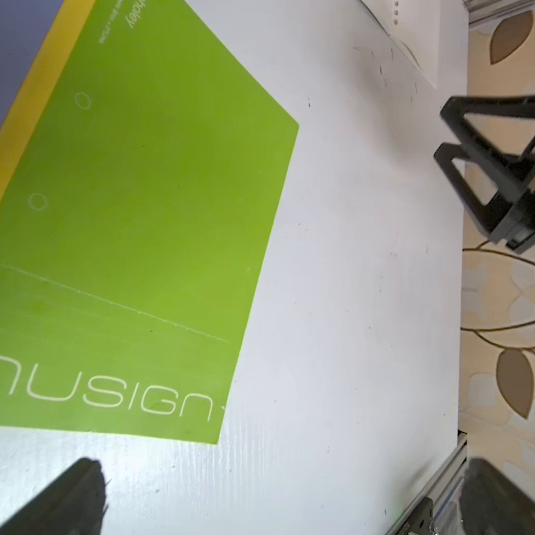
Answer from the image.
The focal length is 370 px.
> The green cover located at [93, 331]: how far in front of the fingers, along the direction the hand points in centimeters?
8 cm from the fingertips.
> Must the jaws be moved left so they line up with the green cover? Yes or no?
Yes
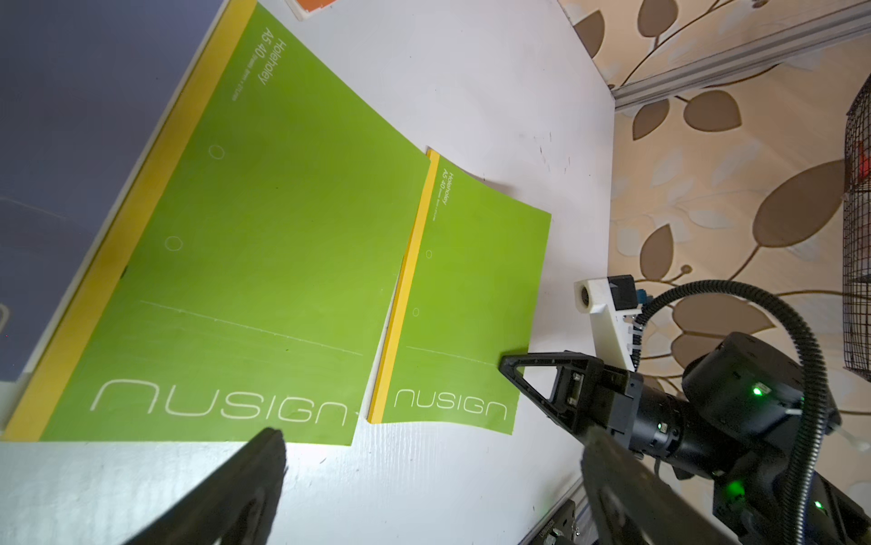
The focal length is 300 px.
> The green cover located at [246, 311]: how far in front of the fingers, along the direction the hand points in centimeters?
8 cm from the fingertips.
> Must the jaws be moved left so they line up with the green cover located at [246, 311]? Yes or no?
Yes
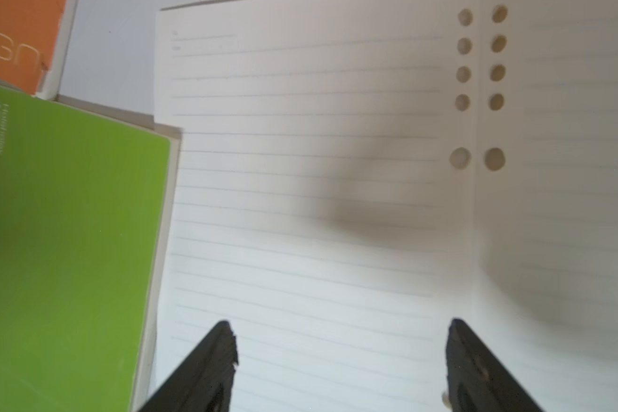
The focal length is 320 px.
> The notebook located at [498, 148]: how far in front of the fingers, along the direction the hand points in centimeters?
5 cm from the fingertips.
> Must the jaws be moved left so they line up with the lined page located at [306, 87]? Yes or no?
Yes
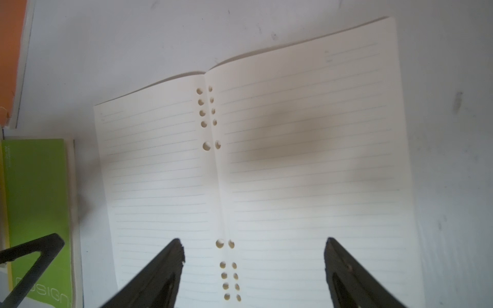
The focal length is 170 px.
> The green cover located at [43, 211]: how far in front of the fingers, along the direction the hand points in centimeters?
11 cm from the fingertips.
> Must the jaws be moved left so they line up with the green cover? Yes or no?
Yes
